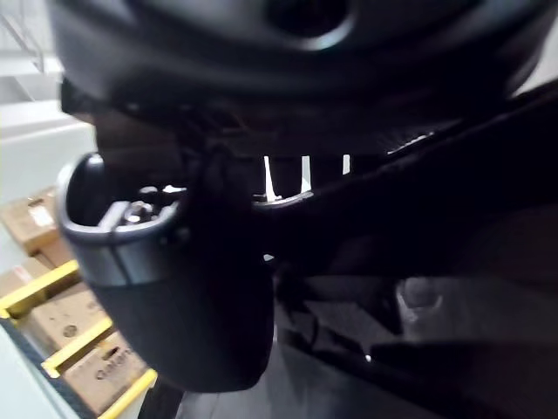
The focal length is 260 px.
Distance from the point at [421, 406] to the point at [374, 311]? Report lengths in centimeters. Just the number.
2.8

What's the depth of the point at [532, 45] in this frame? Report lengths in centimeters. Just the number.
4.6

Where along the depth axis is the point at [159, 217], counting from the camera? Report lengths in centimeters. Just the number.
4.7

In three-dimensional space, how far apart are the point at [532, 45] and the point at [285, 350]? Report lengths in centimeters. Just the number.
9.8

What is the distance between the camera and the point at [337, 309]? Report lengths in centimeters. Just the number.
7.7

